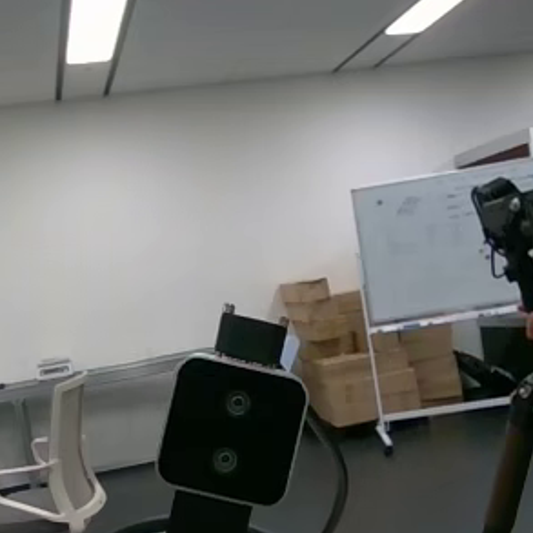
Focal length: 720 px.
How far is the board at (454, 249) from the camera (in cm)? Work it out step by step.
Actual size ~ 91.6 cm
Endpoints: (443, 173), (463, 312)
Apparent size = sqrt((463 - 443)**2 + (312 - 173)**2) = 140 px
Depth = focal length * actual size / apparent size = 720 * 91.6 / 140 = 471.1 cm
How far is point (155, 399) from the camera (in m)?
4.975
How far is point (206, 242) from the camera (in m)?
5.050
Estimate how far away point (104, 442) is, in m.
4.909
